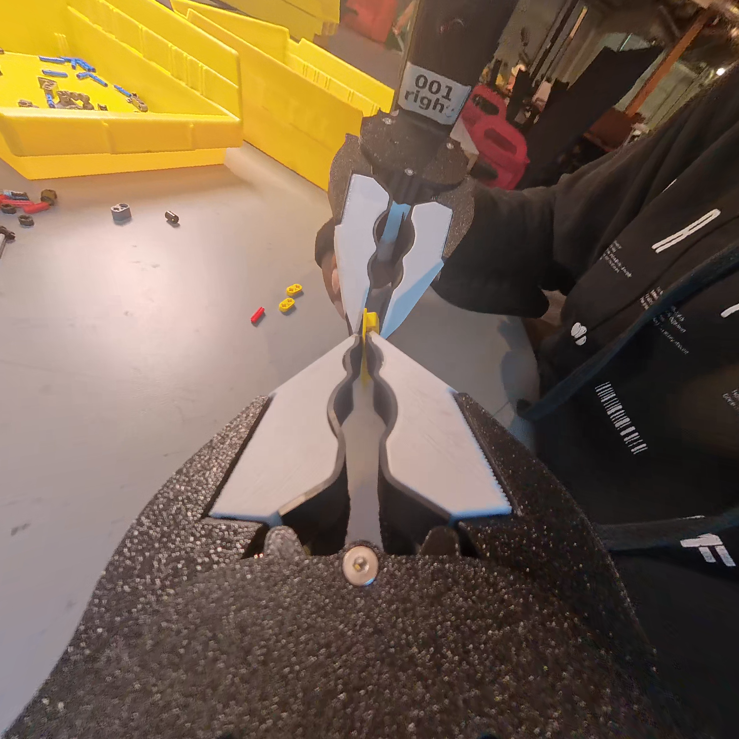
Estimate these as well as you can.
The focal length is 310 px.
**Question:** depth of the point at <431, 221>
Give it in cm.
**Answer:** 18.6 centimeters.

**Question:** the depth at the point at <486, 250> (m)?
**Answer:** 0.354 meters.

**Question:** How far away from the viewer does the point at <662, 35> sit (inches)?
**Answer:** 173.2 inches.

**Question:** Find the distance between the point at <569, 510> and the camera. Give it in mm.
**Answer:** 65 millimeters.

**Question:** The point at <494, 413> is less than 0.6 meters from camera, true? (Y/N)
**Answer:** Y.

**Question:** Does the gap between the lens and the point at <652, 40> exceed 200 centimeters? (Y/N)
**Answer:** Y.

